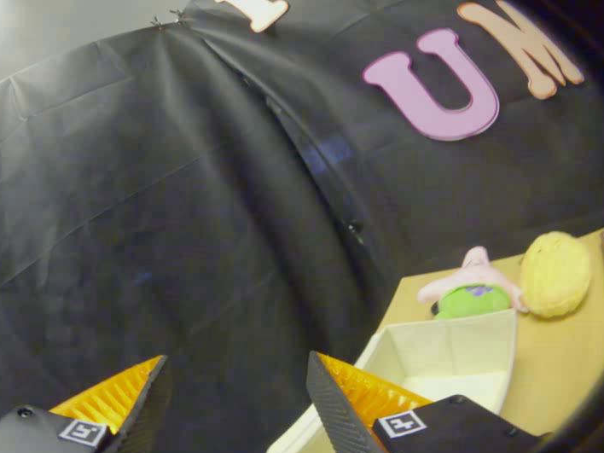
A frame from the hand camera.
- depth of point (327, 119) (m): 0.783
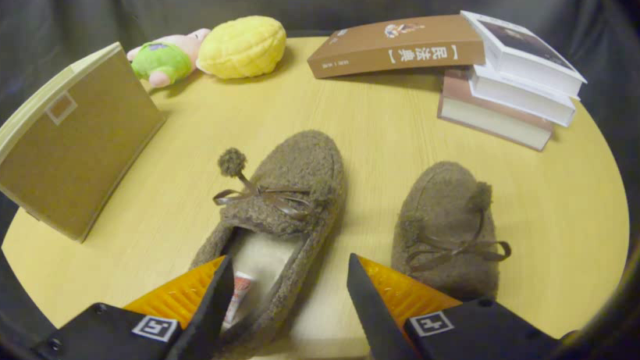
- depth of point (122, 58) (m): 0.238
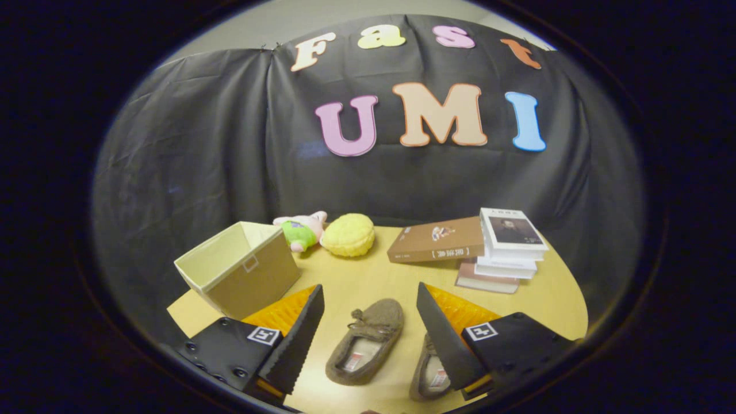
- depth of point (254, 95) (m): 0.689
